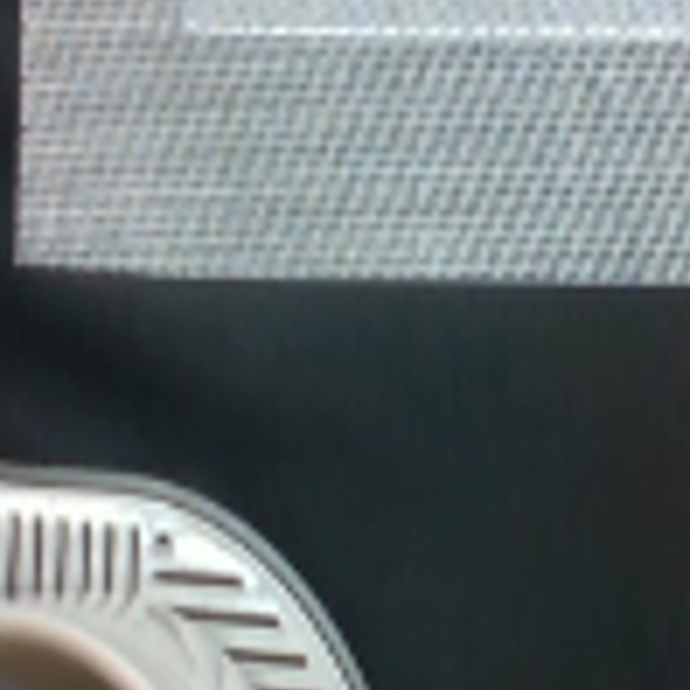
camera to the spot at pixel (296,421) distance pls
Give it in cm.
43.0 cm.
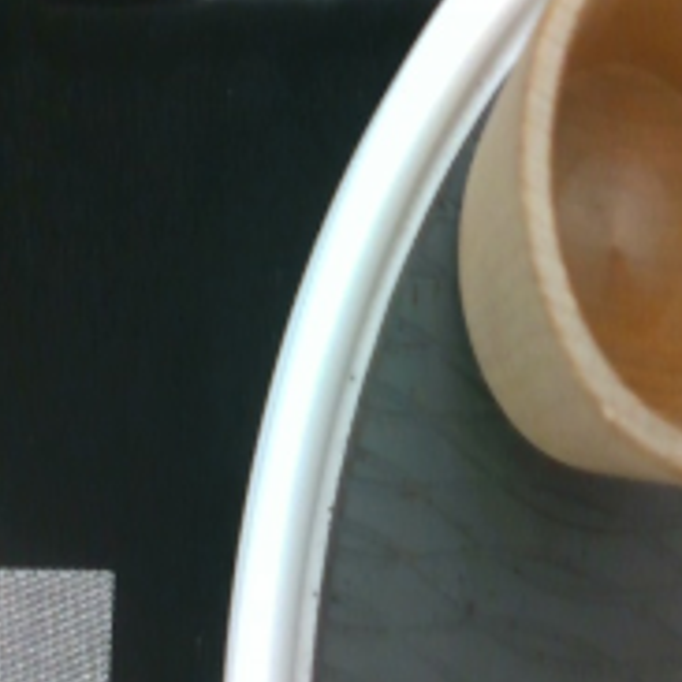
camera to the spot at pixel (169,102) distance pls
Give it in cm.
38.9 cm.
